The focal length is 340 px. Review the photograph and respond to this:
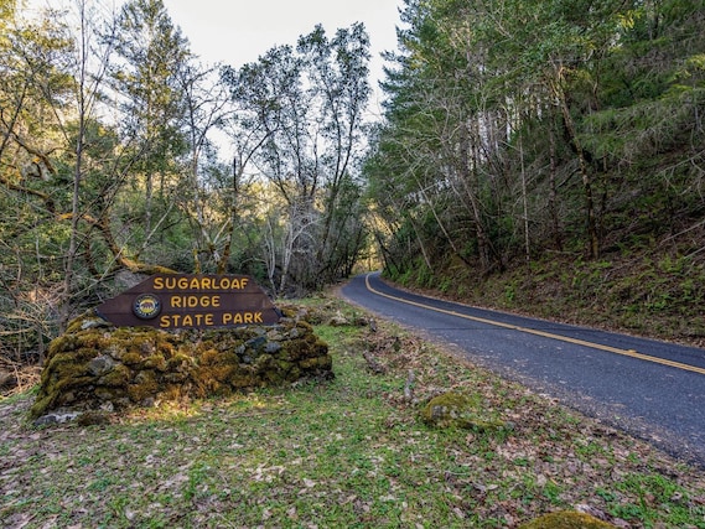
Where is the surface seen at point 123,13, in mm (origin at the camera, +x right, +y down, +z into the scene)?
(-4347, -4755, 6213)

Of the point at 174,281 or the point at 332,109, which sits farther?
the point at 332,109

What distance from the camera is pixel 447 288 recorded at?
1679cm

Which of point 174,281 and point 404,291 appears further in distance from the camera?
point 404,291

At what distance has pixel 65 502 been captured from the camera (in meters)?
2.45

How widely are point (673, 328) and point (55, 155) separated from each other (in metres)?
14.2

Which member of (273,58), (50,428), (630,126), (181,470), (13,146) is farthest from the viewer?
(273,58)

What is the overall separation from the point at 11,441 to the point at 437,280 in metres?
17.7

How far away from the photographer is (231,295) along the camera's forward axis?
16.8 ft

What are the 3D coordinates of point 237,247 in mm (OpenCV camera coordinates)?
(-7017, -1047, 20225)

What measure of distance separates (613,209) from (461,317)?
239 inches

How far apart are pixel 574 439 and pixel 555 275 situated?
29.3ft

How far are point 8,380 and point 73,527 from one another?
24.6 feet

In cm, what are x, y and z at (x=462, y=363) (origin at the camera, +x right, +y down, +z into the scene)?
(185, 168, 586)

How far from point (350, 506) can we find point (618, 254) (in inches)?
423

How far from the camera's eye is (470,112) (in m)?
11.9

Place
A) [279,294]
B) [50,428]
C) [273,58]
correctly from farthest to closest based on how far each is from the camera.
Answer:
[279,294], [273,58], [50,428]

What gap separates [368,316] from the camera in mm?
10907

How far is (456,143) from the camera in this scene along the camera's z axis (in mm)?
12738

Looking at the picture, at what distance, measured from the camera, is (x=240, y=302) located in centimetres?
518

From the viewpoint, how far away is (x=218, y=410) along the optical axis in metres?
4.18

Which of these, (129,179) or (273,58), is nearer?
(129,179)

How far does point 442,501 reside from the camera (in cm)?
255
